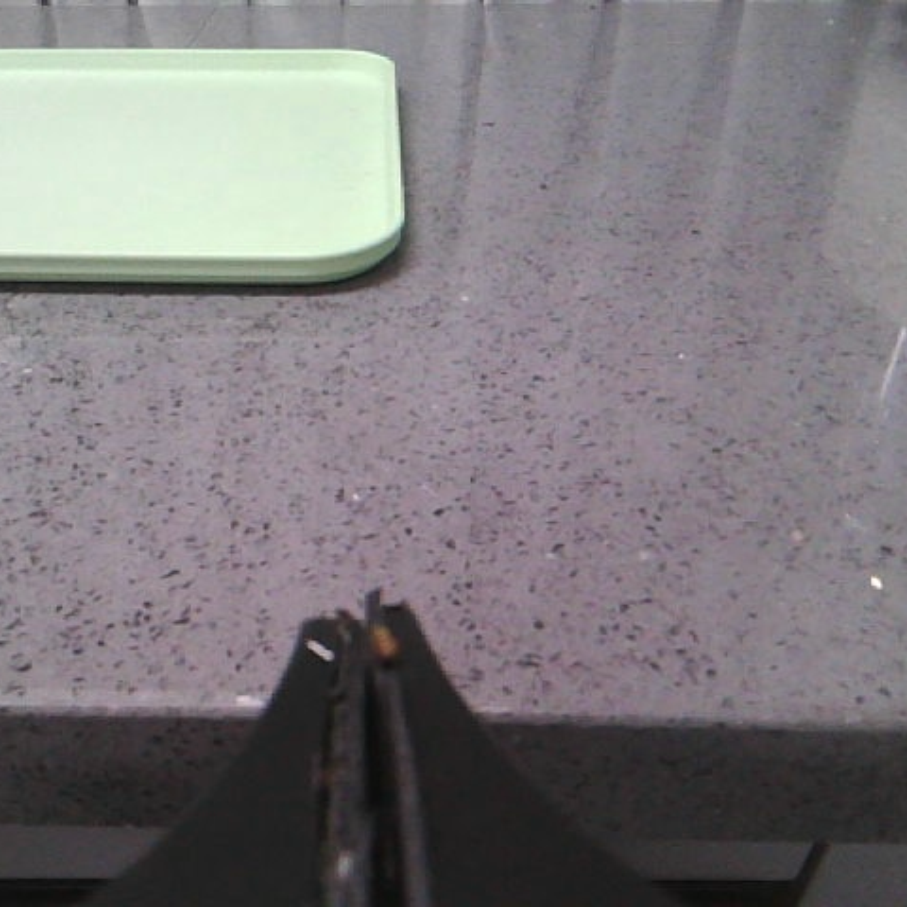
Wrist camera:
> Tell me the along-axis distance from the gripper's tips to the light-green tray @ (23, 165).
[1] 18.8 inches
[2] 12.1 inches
2
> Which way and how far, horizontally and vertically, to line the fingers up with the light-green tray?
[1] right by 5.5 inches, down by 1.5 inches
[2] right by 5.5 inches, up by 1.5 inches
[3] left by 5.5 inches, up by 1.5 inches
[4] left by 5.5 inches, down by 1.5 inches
3
